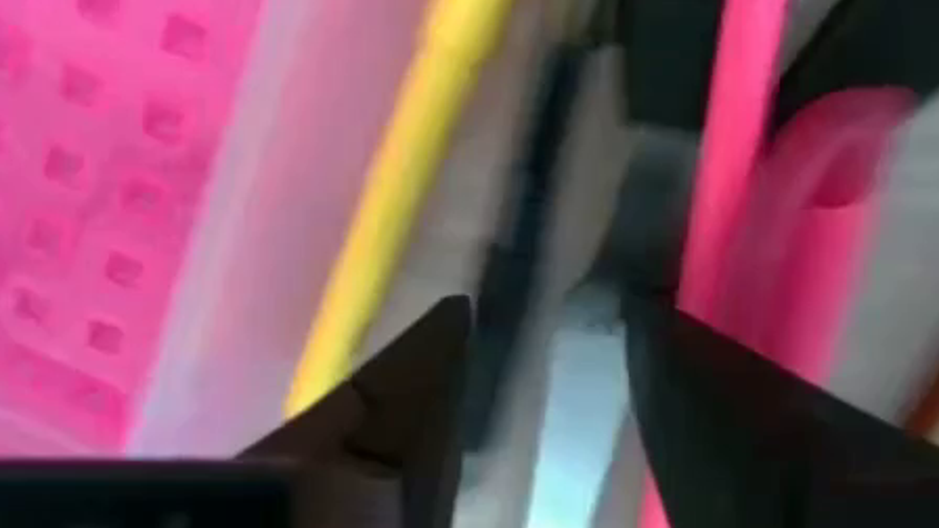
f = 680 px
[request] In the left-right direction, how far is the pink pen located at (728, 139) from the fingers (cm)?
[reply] 1.9cm right
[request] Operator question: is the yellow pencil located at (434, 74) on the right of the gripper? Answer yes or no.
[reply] No
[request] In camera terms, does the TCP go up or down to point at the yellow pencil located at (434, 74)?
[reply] Up
